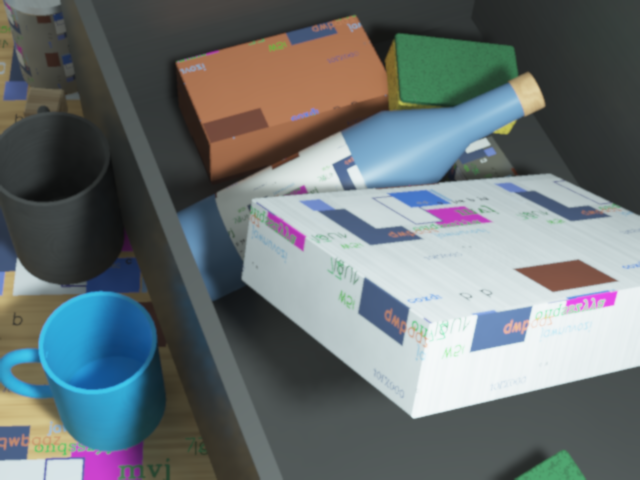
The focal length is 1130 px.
[INFO] the box at pixel (279, 95) distance from lens: 38 in
[INFO] the sponge at pixel (445, 72) z distance from camera: 37 in
[INFO] measured depth of the mug at pixel (54, 173): 37 in
[INFO] camera-to-pixel (510, 468) distance: 34 in
[INFO] pixel (475, 226) camera distance: 30 in
[INFO] the sponge at pixel (445, 72) / the mug at pixel (54, 173) distance: 13 in
[INFO] est. distance pixel (475, 226) to the box at pixel (279, 95): 11 in
